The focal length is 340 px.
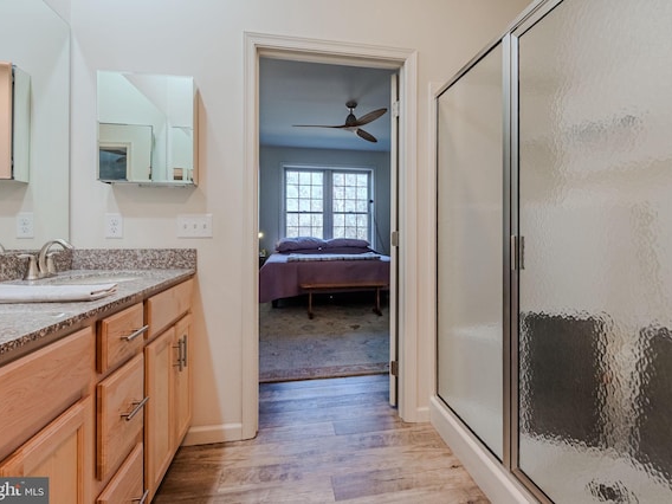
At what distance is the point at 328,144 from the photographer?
20.3ft

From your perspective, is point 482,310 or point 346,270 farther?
point 346,270

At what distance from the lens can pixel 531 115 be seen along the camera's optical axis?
117 cm

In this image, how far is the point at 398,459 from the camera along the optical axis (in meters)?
1.58

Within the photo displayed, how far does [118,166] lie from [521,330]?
1.84 metres

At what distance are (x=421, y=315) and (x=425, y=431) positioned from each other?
61cm

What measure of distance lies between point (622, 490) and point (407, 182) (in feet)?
4.78

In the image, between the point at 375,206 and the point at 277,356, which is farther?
the point at 375,206

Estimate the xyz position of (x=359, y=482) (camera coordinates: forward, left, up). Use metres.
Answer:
(1.43, -0.10, -0.96)

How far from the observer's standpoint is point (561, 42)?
1048 millimetres

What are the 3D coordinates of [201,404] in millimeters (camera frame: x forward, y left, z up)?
(1746, 669, -762)

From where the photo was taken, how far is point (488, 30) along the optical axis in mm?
1947

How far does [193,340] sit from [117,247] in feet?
1.88

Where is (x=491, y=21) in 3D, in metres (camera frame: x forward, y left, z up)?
(1.95, -0.90, 1.32)

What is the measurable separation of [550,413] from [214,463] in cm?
141

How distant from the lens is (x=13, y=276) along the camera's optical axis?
4.40 feet

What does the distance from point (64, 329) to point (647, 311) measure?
132cm

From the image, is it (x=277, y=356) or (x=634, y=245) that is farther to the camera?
(x=277, y=356)

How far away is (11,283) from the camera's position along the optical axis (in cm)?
130

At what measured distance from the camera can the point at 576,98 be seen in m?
1.00

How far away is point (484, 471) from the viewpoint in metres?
1.38

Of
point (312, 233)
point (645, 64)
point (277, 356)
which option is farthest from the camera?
point (312, 233)

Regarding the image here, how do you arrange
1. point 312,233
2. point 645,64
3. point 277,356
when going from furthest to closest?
point 312,233 → point 277,356 → point 645,64
